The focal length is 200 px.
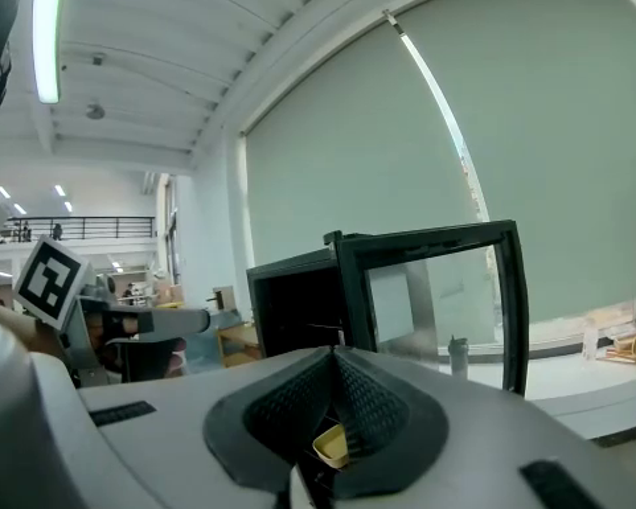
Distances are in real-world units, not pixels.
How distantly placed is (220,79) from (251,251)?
5.720 feet

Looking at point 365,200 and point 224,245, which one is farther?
point 224,245

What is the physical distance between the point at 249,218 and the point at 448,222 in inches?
66.34

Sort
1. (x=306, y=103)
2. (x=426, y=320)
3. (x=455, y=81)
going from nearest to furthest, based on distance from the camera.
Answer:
(x=426, y=320) < (x=455, y=81) < (x=306, y=103)

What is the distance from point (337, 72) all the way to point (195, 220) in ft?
7.89

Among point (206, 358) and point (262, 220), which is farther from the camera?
point (262, 220)

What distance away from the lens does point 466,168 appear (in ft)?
2.39

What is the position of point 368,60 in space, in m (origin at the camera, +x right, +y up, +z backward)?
(0.311, 1.296, -0.970)

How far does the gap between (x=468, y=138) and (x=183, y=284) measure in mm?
4112

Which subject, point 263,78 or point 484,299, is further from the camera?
point 263,78

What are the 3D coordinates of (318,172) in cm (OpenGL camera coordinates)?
(-0.5, 56.1, -130.3)

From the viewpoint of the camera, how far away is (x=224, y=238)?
185.9cm

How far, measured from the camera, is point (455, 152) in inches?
29.63

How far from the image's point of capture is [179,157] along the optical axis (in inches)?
93.42

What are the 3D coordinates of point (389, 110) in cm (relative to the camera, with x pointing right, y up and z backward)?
(39.6, 82.3, -93.5)

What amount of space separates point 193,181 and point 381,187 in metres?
2.68

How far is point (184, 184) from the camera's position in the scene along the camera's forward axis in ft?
9.38

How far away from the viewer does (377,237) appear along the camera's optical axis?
252 mm

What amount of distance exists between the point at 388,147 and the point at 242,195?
144.8cm

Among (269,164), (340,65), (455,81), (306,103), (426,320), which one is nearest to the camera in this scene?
(426,320)

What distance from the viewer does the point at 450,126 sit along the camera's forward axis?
742 millimetres

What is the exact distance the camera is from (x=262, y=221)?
1.75m

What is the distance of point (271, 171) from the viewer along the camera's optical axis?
163.6cm
